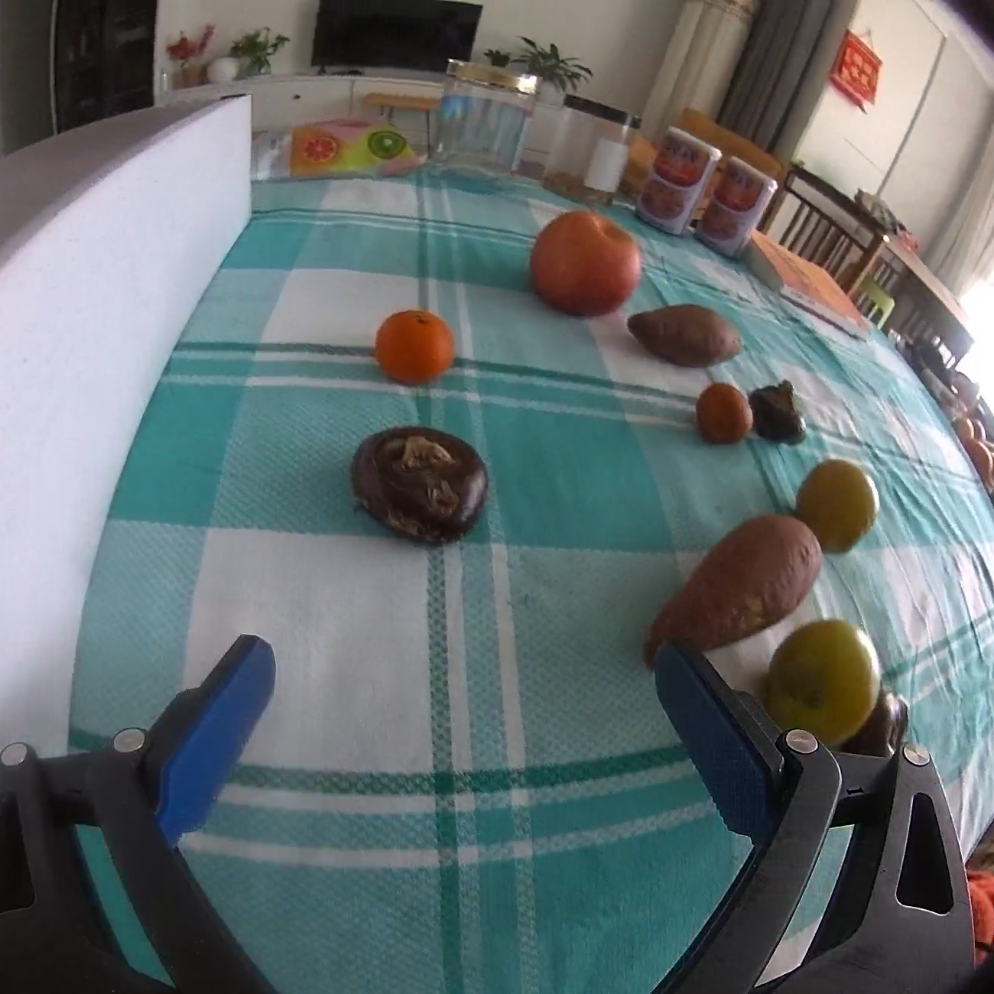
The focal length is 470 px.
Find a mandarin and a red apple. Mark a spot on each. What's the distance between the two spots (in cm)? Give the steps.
Mandarin: at (414, 346), depth ≈ 18.8 cm
Red apple: at (585, 262), depth ≈ 23.2 cm
Difference across the image ≈ 11.2 cm
Depth difference = 23.2 − 18.8 = 4.4 cm
Straight-line distance = √(difference across the image² + depth difference²) = √(11.2² + 4.4²) = 12.0 cm
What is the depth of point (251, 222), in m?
0.270
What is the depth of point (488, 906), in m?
0.098
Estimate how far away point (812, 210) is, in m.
1.411
